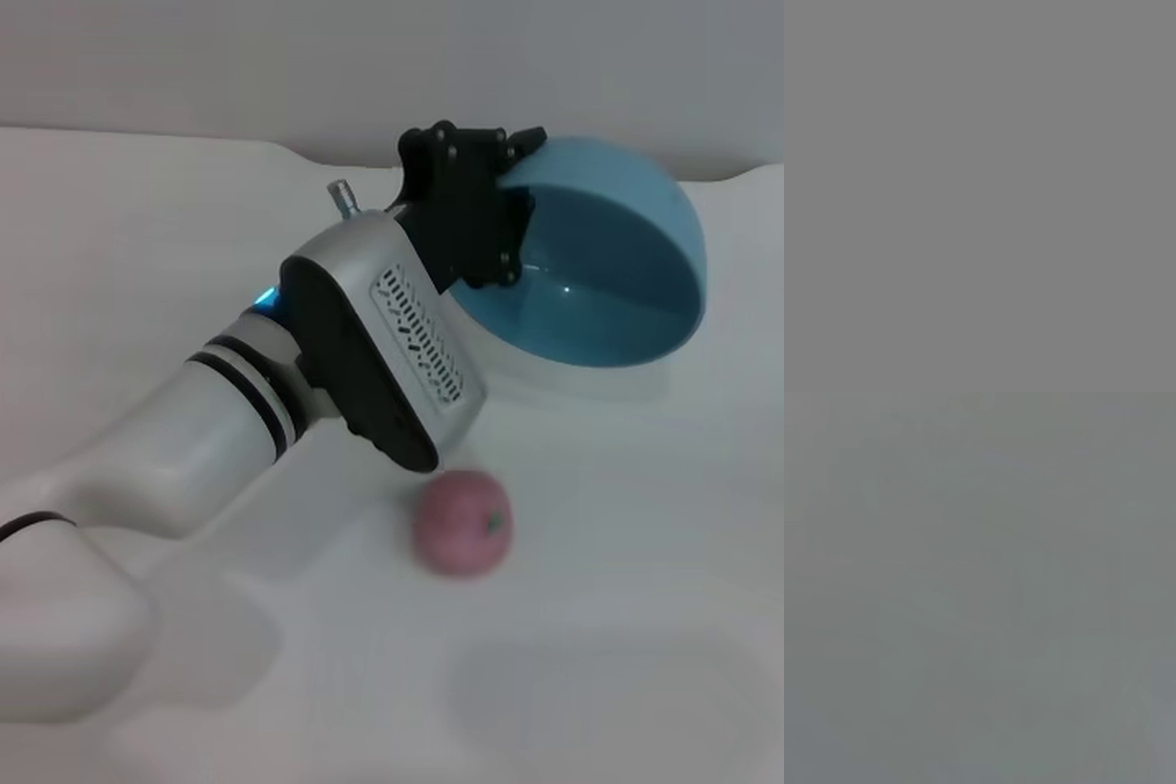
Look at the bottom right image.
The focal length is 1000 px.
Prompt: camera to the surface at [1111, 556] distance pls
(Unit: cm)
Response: 51.0 centimeters.

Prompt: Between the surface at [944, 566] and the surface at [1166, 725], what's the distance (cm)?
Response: 14.1 centimeters.

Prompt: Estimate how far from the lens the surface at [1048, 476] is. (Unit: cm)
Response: 50.0 centimeters.

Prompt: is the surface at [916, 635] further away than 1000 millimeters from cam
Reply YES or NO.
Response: NO.

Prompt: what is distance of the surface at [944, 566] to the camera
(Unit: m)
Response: 0.454 meters.

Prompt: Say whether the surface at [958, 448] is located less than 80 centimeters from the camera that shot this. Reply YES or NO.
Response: YES.

